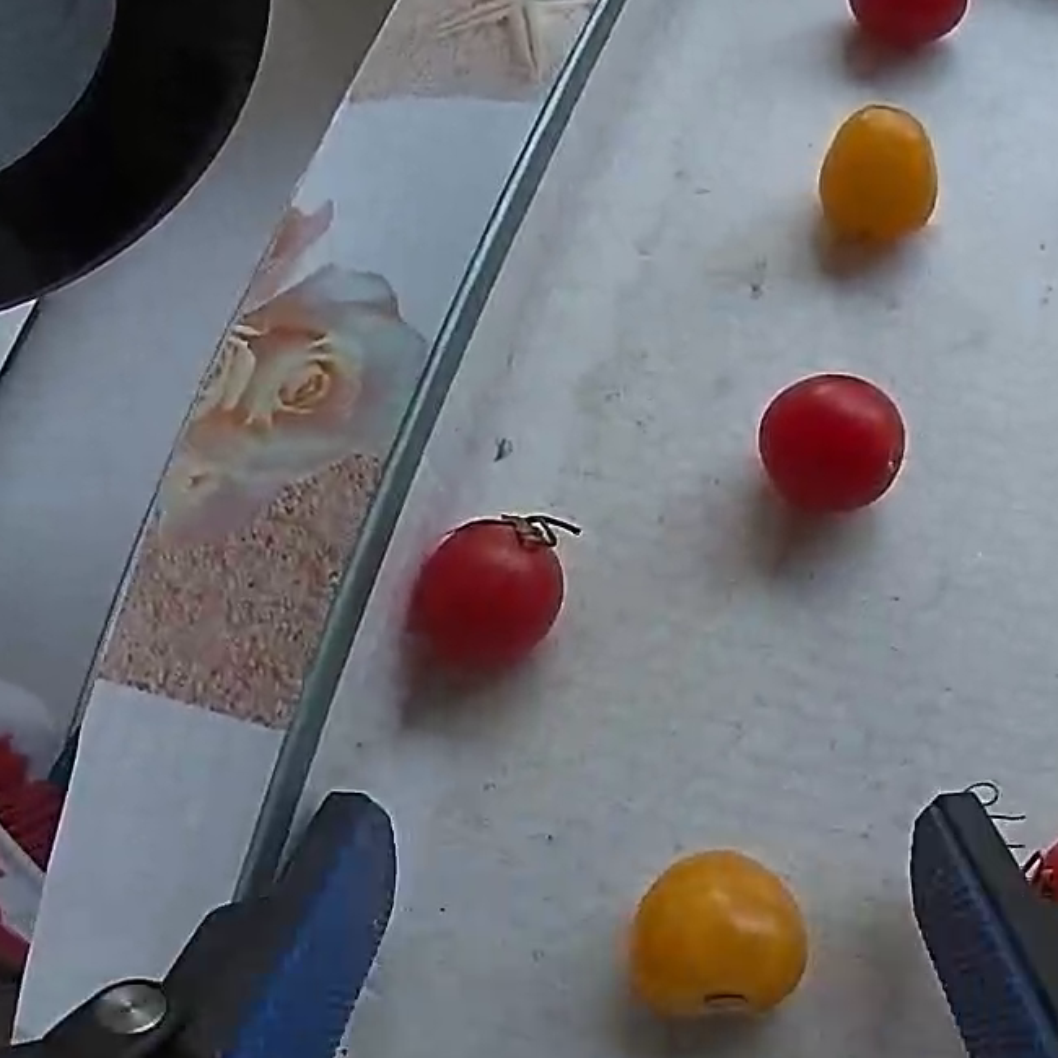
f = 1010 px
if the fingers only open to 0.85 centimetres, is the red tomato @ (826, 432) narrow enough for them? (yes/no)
No

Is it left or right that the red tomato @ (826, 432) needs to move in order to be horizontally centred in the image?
left

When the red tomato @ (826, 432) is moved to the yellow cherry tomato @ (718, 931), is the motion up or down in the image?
down

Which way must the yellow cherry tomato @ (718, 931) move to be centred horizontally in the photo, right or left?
left

